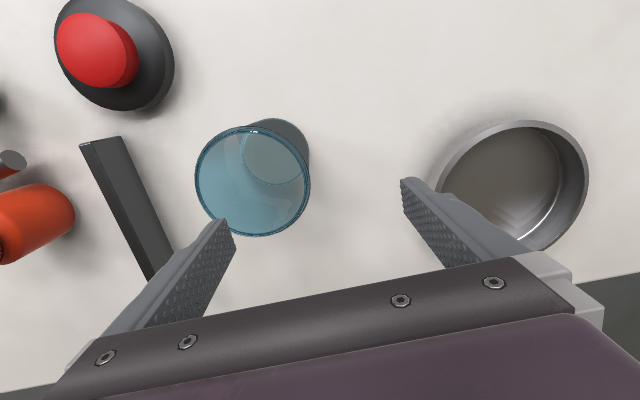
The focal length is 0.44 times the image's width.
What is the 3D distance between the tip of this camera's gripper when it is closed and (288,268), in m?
0.267

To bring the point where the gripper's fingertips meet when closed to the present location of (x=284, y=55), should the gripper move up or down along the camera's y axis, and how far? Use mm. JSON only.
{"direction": "up", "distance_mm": 176}

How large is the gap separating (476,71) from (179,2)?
344mm

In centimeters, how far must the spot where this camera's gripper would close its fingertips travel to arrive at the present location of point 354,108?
21.5

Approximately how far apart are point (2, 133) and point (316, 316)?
502 millimetres

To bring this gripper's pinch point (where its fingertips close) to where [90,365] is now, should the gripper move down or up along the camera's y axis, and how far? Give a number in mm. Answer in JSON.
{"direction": "down", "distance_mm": 29}

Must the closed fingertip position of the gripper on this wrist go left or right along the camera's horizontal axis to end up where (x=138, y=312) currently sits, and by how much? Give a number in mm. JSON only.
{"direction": "left", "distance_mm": 61}

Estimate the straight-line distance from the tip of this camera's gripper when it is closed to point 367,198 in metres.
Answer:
0.222

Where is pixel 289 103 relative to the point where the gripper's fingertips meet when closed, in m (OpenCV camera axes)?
(-0.034, -0.127, 0.168)

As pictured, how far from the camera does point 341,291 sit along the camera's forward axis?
2.89 inches

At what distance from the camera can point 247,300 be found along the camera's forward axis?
1.478ft

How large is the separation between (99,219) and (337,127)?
34.8cm

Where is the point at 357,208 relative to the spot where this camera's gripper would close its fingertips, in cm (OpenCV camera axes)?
(5.5, 0.2, 21.6)

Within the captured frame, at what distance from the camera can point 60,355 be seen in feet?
1.582

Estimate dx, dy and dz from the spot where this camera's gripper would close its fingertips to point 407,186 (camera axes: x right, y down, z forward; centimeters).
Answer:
(5.2, -1.8, -2.2)

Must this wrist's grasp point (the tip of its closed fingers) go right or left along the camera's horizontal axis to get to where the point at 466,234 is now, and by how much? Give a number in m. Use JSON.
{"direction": "right", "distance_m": 0.056}

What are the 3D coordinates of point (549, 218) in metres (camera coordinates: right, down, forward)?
(0.314, 0.025, 0.399)

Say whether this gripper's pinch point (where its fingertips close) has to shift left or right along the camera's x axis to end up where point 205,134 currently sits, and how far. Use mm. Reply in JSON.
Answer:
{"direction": "left", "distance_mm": 140}

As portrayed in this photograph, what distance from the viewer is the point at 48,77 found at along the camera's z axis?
13.40 inches

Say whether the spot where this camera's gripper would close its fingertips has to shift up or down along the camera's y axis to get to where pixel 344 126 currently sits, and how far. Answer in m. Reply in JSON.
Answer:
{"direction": "up", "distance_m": 0.102}
